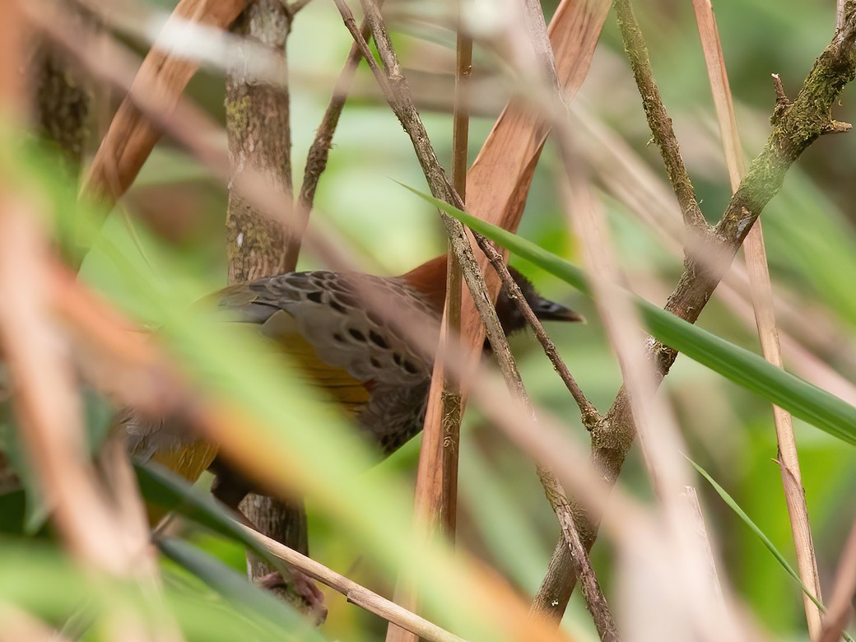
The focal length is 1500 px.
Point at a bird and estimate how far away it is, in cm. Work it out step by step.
Pixel: (337, 358)
Opposite edges: (127, 444), (522, 275)
Size in pixels = sqrt((522 - 127)^2 + (444 - 275)^2) = 430 px
Real size ≈ 17.0 cm
Depth = focal length * real size / size in pixels = 1500 * 17.0 / 430 = 59.3 cm
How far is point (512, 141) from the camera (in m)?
0.480
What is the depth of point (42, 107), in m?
0.551
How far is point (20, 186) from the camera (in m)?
0.310
